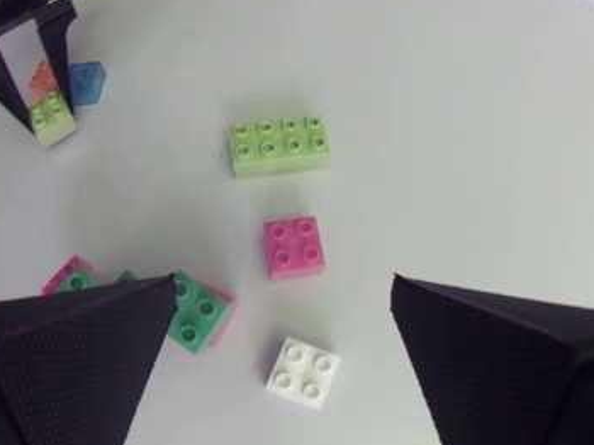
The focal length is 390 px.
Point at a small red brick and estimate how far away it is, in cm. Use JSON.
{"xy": [299, 245], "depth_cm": 21.8}
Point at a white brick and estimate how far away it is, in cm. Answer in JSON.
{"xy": [304, 371], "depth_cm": 18.7}
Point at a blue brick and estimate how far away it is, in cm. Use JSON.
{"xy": [84, 80], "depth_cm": 26.9}
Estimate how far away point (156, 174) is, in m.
0.257
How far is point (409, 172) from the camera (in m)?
0.264
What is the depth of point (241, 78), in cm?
29.7
